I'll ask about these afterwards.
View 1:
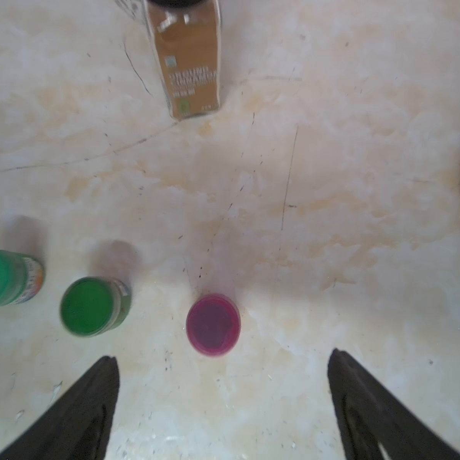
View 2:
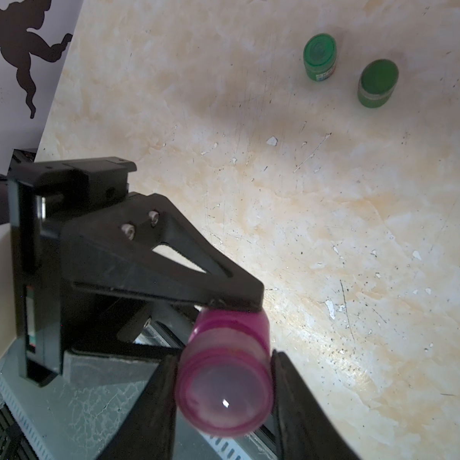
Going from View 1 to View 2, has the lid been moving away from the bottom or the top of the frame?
The bottom.
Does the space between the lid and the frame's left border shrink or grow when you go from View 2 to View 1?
Shrink.
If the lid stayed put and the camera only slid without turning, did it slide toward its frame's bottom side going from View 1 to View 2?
Yes.
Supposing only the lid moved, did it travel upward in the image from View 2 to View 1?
No.
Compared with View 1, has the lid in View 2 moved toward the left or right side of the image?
Right.
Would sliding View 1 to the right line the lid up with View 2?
Yes.
